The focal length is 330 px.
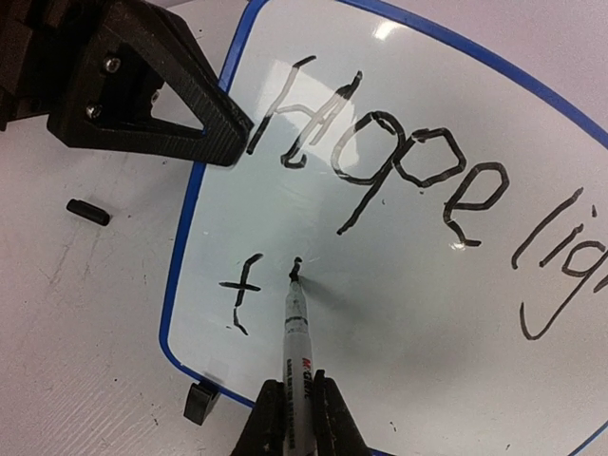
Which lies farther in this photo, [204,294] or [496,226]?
[204,294]

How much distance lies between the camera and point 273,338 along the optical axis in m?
0.16

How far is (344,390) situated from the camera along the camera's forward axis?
159 millimetres

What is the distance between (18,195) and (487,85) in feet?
1.21

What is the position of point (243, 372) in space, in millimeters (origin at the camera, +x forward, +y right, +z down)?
(171, -30, 81)

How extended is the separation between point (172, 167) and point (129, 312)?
14.0 cm

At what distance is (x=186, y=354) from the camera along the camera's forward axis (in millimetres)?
178

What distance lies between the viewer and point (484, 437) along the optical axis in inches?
5.93

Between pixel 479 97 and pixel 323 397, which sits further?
pixel 479 97

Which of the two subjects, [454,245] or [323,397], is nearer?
[323,397]

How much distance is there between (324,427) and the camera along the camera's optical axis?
0.215 ft

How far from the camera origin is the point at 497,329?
0.423 ft

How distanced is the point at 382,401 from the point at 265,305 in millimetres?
83

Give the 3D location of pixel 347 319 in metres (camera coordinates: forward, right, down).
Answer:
(0.145, 0.023, 0.042)

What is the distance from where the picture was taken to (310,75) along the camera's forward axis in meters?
0.12

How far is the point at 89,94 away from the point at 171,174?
0.587 feet

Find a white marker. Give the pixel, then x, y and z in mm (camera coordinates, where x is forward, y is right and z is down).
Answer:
[296,332], at (111, 0, 36)

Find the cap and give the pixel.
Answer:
[87,211]

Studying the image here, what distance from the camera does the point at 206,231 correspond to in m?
0.15
